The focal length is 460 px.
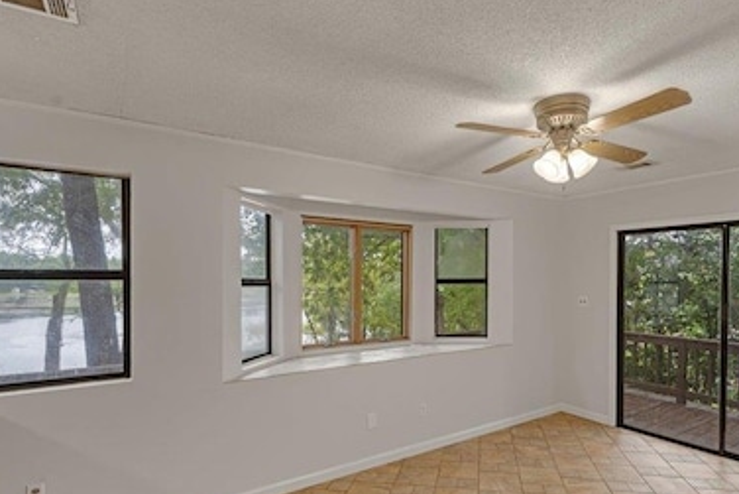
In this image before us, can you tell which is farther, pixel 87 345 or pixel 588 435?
pixel 588 435

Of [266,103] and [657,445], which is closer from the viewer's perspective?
[266,103]

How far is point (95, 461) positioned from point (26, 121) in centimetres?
186

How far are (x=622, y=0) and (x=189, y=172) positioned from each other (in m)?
2.50

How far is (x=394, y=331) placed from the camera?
4624 mm

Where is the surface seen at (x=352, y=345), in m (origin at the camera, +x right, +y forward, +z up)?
(-0.12, 4.35, -0.96)

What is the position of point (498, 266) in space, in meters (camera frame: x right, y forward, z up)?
(1.36, 4.57, -0.22)

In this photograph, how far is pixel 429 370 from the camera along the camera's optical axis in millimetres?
3968

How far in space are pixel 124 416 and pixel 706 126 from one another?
3.78 metres

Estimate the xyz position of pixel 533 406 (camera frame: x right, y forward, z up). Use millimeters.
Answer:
(1771, 4572, -1709)

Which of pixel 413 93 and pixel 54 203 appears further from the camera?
pixel 54 203

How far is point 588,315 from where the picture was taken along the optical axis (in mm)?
4558

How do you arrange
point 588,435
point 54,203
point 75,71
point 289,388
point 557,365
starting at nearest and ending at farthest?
1. point 75,71
2. point 54,203
3. point 289,388
4. point 588,435
5. point 557,365

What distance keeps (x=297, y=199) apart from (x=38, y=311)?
1780 mm

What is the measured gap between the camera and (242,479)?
307 centimetres

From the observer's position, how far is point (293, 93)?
238 cm

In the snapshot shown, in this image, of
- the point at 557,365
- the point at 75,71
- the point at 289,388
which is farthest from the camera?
the point at 557,365

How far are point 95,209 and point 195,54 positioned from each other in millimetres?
1322

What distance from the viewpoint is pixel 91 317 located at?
2.81 m

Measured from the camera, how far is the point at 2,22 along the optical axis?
1871 millimetres

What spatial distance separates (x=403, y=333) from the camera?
4.66 meters

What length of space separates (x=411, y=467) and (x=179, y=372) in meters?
1.91

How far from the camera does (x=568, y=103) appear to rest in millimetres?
2115
